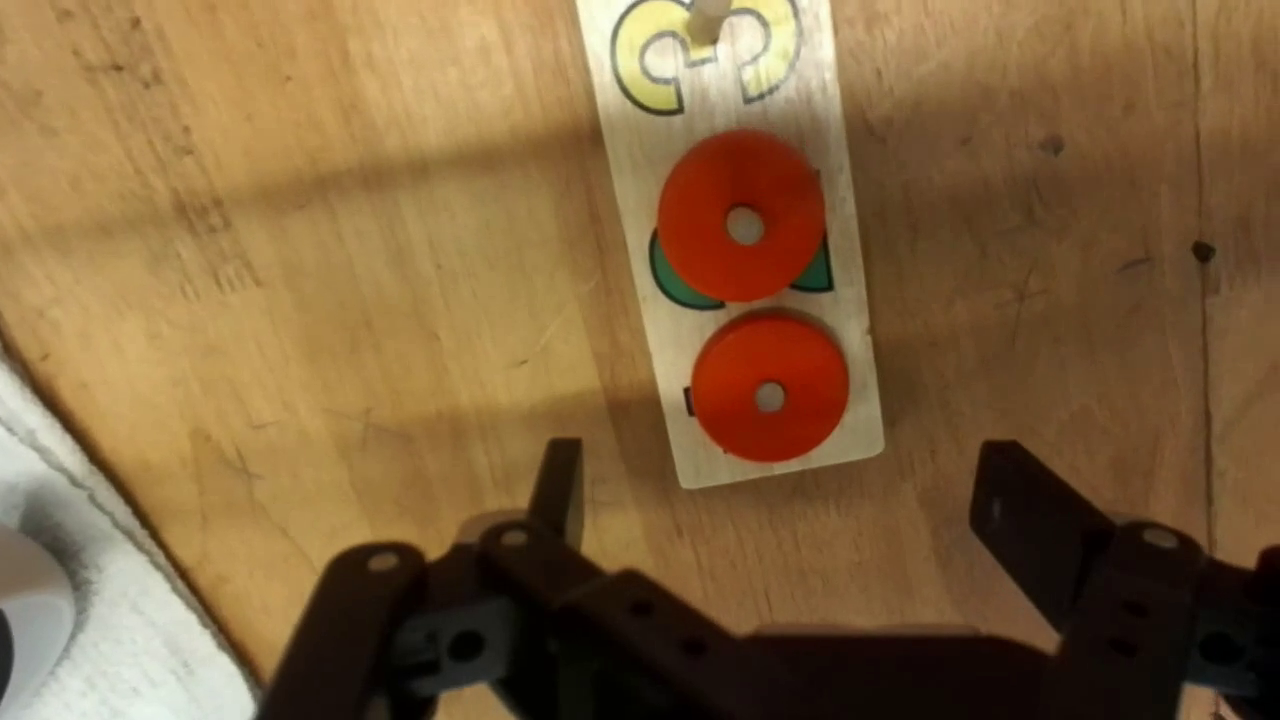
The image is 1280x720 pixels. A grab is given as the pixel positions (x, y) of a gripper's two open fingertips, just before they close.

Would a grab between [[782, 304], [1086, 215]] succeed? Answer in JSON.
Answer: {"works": false, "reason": "finger_hits_object"}

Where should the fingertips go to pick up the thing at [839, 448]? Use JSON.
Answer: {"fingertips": [[600, 339], [923, 276]]}

